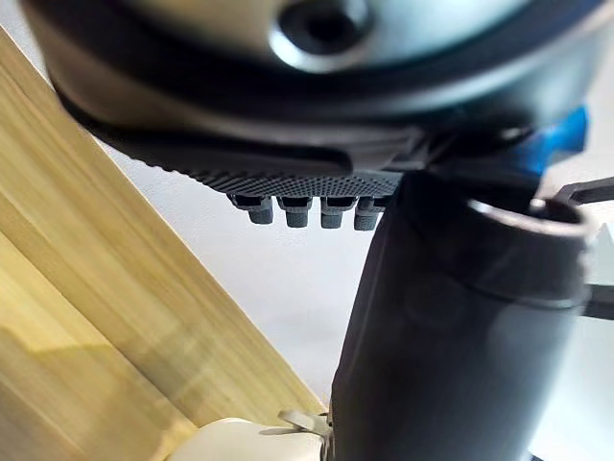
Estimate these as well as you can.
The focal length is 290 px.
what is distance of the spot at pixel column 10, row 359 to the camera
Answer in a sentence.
The camera is 13.4 centimetres from the spot at pixel column 10, row 359.
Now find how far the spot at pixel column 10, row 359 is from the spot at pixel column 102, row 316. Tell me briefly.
Around 4.5 centimetres, point to point.
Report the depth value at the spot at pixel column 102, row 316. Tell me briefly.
Roughly 17.4 centimetres.
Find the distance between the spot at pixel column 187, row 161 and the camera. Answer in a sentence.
That's 6.3 centimetres.
